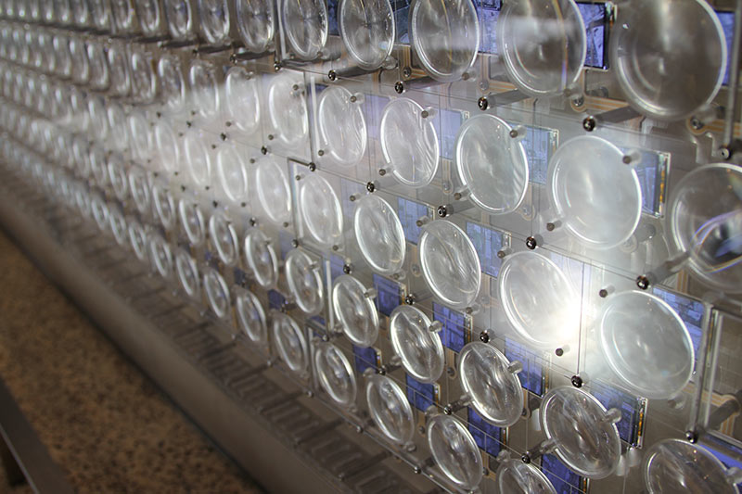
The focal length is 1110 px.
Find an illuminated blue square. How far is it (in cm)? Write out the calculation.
Location: (451, 326)
Edges: (437, 302), (460, 350)
Size in the image = √((460 - 437)² + (350 - 302)²) = 53 px
Real size ≈ 6.0 cm
Distance from the camera = focal length × real size / size in the image = 1110 × 6.0 / 53 = 125.7 cm
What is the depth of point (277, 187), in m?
1.535
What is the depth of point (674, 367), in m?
0.966
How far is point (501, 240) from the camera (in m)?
1.115
